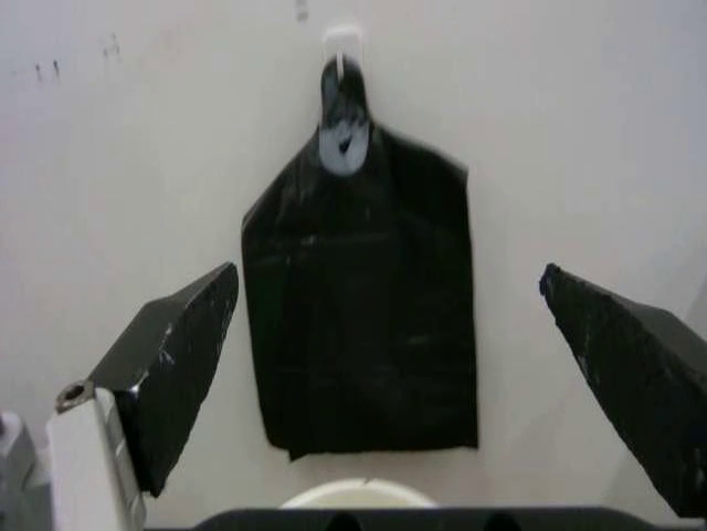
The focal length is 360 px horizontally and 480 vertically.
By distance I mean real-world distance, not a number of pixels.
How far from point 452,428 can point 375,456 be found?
0.151m

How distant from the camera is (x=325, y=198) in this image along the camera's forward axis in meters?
0.468

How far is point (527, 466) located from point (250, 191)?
0.531 m

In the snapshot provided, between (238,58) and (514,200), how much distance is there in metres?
0.405

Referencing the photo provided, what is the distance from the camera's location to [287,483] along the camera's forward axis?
623 mm

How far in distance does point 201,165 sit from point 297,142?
0.487ft

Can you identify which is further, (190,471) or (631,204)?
(190,471)

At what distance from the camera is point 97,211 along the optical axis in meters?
0.562

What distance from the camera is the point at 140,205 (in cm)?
55.0

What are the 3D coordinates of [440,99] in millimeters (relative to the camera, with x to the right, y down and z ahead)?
(118, -165, 470)

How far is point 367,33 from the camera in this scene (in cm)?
46.5

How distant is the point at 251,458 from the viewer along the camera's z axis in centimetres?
62.1

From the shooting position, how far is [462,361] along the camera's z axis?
47.5 centimetres

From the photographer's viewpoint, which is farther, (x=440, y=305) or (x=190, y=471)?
(x=190, y=471)

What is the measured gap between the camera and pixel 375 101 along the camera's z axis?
0.481m

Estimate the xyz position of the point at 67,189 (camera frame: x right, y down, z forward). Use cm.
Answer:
(-44.7, -9.1, 56.1)

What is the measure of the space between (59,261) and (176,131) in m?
0.278

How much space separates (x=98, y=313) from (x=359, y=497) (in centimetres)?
50.1

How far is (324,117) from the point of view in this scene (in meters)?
0.451

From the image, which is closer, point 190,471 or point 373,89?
point 373,89

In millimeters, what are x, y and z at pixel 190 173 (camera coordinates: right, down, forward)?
(-238, -105, 531)
